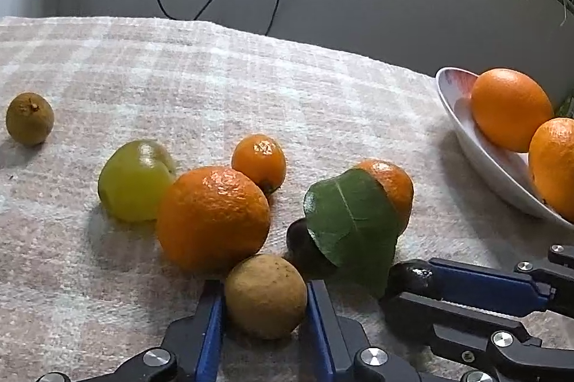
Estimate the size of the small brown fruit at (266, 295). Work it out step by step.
Real size: about 2.8 cm
Edge pixels: (266, 254), (266, 339)
Size in pixels = 339 - 254 = 85 px
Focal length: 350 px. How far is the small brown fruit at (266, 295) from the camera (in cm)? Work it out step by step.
Distance = focal length * real size / size in pixels = 350 * 2.8 / 85 = 11.5 cm
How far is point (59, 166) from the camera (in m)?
0.14
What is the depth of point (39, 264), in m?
0.11
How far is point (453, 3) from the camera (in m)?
0.51
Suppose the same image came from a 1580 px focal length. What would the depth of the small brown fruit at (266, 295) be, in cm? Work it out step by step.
Distance = focal length * real size / size in pixels = 1580 * 2.8 / 85 = 52.0 cm
